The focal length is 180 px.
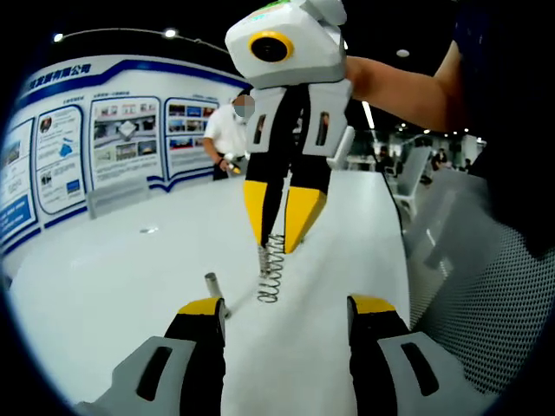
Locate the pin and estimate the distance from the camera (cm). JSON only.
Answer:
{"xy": [211, 282], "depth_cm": 15.6}

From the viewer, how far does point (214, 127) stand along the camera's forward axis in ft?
4.469

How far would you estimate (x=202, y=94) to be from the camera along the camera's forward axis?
2083 millimetres

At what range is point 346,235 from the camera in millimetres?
360

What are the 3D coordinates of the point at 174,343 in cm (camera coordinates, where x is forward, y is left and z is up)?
(5.1, 4.4, -5.4)

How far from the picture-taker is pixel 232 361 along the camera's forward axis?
12.0 centimetres

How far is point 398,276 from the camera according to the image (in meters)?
0.216

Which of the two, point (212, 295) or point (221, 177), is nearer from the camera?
point (212, 295)

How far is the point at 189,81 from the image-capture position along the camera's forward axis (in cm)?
182.1

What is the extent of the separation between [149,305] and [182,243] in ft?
0.629

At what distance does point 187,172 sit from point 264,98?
8.156 feet

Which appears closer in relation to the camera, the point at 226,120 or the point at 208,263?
the point at 208,263

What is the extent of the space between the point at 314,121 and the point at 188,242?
354 mm

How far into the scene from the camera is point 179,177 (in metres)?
2.123

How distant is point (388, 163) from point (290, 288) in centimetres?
386.6

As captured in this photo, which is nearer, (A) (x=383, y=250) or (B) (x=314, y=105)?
(B) (x=314, y=105)

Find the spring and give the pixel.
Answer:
(271, 268)

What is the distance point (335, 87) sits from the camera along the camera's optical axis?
102 mm

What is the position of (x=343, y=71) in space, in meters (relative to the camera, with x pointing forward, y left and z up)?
(0.092, -0.042, 0.095)
